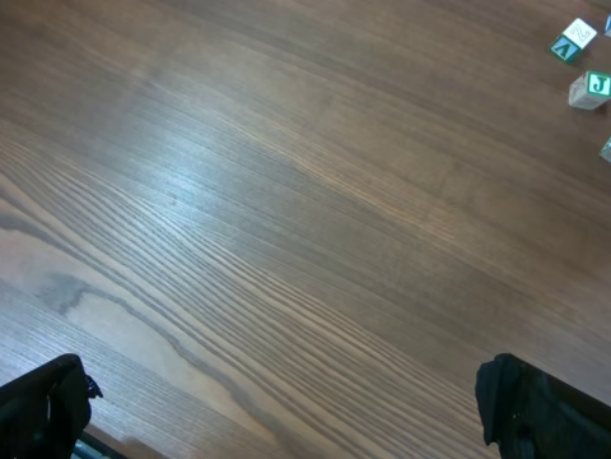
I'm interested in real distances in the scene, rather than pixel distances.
Input: Can you measure the spot at pixel (386, 116) to the spot at pixel (343, 58)? Answer in a sentence.
Output: Measured in 3D, the distance from the spot at pixel (386, 116) to the spot at pixel (343, 58) is 0.094m.
Input: What's the length of the vector from the spot at pixel (220, 65) to the spot at pixel (42, 182)? Answer in a sentence.
Output: The distance of the spot at pixel (220, 65) from the spot at pixel (42, 182) is about 0.253m.
Input: Estimate the distance from the camera to the spot at pixel (386, 116). Answer in a sentence.
Output: From the viewpoint of this photo, the spot at pixel (386, 116) is 0.501m away.
Input: What's the depth of the spot at pixel (0, 426) in this frame? Answer in a sentence.
Output: From the viewpoint of this photo, the spot at pixel (0, 426) is 0.065m away.
Input: I'd like the distance from the camera to the spot at pixel (343, 58). Answer in a sentence.
Output: By my estimate, the spot at pixel (343, 58) is 0.516m from the camera.
Input: The spot at pixel (364, 311) is how far from the spot at pixel (0, 426)? Answer in a sentence.
Output: The vector from the spot at pixel (0, 426) to the spot at pixel (364, 311) has a length of 0.407m.
Input: Tell me the distance from the camera to the spot at pixel (364, 311). Answer in a sentence.
Output: In camera coordinates, the spot at pixel (364, 311) has a depth of 0.451m.
Input: Say the depth of the spot at pixel (329, 180). Answer in a sentence.
Output: The distance from the camera to the spot at pixel (329, 180) is 0.481m.
